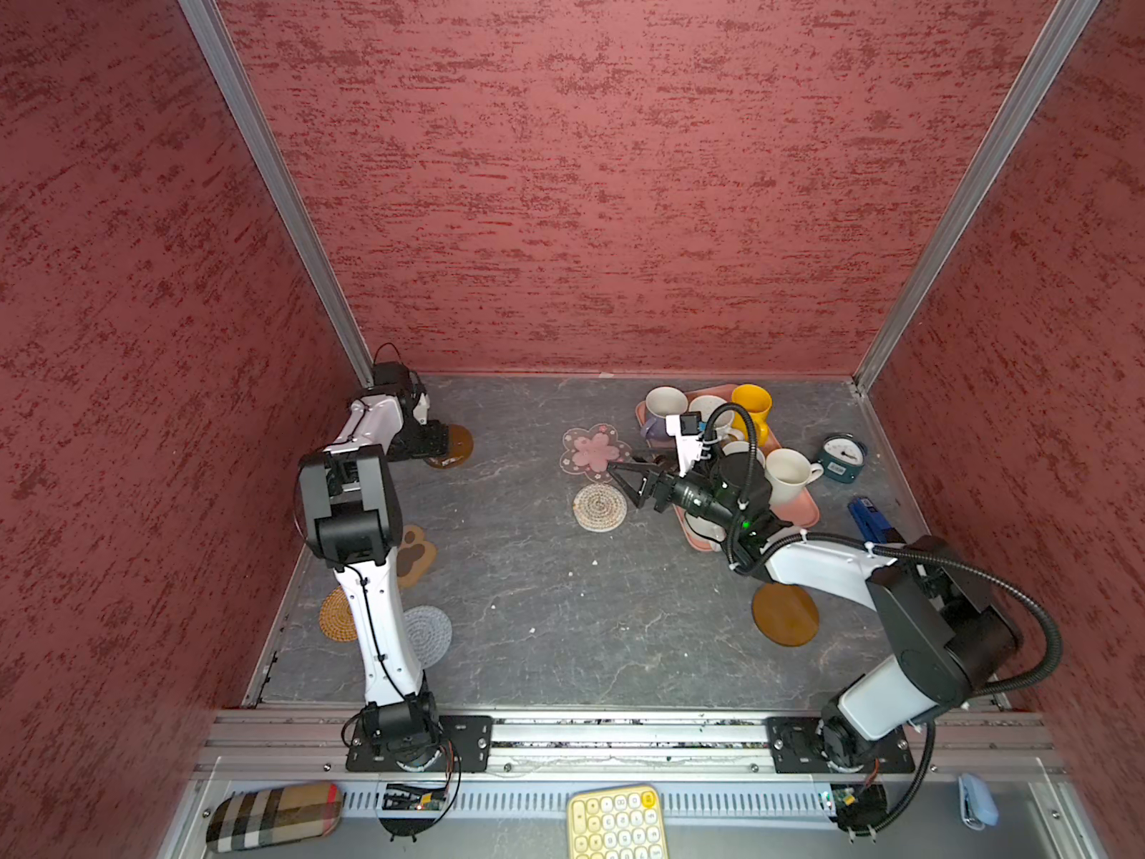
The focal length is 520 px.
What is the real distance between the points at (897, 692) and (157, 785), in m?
0.927
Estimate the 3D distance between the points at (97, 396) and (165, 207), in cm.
26.9
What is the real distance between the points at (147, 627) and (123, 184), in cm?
54.7
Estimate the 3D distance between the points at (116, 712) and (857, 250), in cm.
133.7
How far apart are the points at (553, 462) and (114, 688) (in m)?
0.713
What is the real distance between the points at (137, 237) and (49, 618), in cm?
44.4
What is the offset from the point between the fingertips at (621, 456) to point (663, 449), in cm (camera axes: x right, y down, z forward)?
6.8, -1.1, 1.5
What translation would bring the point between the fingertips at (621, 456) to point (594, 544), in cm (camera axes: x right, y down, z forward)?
-4.3, 17.3, 14.9
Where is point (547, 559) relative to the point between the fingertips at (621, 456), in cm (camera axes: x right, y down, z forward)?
-12.8, 19.7, 13.2
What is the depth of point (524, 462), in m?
1.077
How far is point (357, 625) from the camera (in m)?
0.629
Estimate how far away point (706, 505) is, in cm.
74.9
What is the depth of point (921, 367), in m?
1.070
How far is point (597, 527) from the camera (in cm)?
98.4
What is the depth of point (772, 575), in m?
0.666
